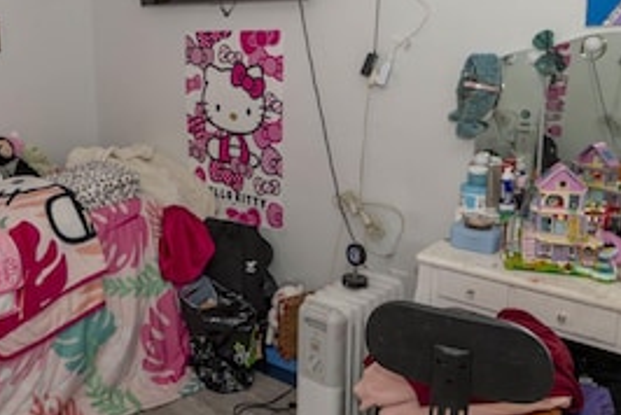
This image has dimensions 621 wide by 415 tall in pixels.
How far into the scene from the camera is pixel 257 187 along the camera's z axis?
295 centimetres

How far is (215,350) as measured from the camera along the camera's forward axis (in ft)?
9.18

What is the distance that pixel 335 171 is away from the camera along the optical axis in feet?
8.91

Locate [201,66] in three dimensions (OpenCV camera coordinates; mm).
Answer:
(-501, -643, 2954)

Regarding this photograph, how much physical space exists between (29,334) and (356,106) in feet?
4.81

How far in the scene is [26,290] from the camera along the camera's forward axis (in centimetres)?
220

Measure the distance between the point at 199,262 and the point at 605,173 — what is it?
4.90 feet

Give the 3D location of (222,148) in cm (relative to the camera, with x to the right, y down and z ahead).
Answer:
(-41, -27, 300)

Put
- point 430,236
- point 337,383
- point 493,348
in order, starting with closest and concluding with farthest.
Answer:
1. point 493,348
2. point 337,383
3. point 430,236

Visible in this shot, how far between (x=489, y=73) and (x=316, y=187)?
83cm

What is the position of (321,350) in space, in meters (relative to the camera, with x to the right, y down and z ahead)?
(0.01, 0.43, 2.10)

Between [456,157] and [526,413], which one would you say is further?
[456,157]

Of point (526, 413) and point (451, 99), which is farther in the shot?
point (451, 99)

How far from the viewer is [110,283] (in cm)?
253

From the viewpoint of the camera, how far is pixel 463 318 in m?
1.66

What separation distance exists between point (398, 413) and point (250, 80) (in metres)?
1.53

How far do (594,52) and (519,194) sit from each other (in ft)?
1.54

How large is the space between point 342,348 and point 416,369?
429 mm

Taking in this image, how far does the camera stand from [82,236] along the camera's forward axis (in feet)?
7.90

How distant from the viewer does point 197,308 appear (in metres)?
2.77

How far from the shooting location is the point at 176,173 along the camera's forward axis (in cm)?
310

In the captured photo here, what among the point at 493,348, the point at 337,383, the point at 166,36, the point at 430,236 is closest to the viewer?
the point at 493,348

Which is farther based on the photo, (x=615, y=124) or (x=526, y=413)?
(x=615, y=124)
